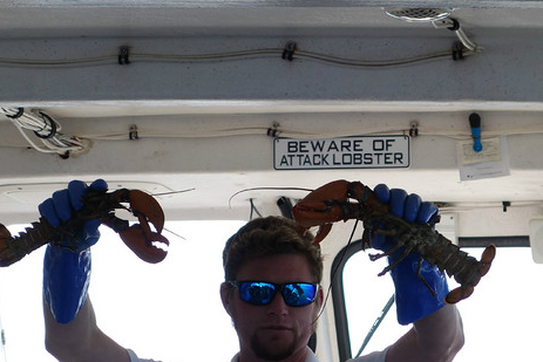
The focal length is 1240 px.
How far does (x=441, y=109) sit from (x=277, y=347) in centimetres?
222

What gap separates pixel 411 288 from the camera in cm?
266

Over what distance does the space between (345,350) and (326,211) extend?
4.42 metres

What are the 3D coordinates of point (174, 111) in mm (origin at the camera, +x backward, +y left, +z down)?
(-5200, 406, -290)

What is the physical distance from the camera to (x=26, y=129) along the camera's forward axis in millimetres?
5013

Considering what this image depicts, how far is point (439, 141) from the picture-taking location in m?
5.08

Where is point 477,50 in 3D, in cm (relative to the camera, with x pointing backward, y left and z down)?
(-401, -67, -42)

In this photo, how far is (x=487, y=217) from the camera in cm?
657

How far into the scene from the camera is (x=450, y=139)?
5071 mm

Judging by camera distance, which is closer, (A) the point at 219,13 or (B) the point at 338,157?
(A) the point at 219,13

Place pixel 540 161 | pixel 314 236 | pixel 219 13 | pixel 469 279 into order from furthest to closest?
pixel 540 161, pixel 219 13, pixel 314 236, pixel 469 279

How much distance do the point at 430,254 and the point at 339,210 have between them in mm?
239

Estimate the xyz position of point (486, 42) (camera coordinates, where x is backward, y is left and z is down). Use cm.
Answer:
(-402, -70, -45)

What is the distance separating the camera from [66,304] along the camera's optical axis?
2.83 m

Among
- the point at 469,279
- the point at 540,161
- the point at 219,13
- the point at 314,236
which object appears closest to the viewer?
the point at 469,279

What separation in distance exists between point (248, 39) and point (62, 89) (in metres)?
0.63

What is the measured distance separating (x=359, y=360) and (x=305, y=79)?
1.32 m

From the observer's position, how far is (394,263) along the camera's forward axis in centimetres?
266

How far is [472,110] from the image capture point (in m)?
5.02

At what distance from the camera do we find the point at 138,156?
209 inches

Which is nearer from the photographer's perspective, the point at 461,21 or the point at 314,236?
the point at 314,236

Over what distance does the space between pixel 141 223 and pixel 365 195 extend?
0.50 meters

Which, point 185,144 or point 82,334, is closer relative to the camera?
point 82,334
